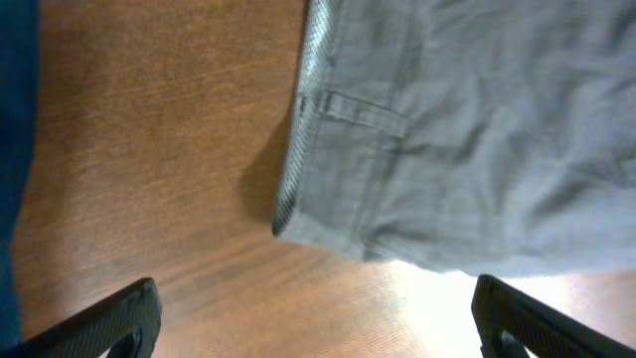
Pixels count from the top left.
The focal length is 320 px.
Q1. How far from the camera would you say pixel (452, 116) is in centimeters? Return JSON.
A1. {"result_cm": 19.0}

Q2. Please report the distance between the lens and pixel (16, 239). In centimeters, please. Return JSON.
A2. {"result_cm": 14.2}

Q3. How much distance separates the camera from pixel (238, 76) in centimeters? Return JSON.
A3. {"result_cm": 15.4}

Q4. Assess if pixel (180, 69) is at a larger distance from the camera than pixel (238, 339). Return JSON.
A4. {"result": false}

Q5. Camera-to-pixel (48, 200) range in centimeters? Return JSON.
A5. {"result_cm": 14.2}

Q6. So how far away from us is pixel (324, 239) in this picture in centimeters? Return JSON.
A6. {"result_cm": 17.6}

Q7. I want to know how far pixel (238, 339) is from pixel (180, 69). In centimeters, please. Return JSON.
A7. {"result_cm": 14.5}

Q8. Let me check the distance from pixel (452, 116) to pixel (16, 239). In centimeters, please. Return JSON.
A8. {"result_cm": 22.7}

